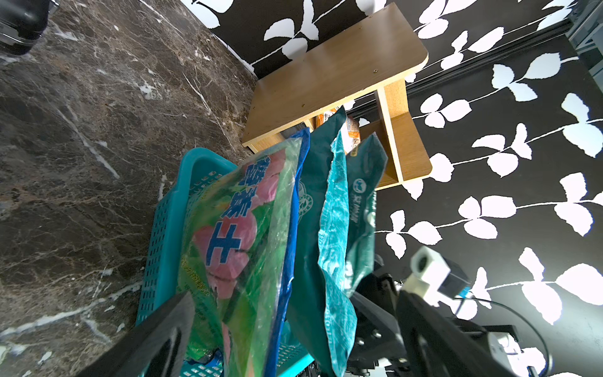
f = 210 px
the blue perforated basket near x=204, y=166 separation from fingertips: 201 mm
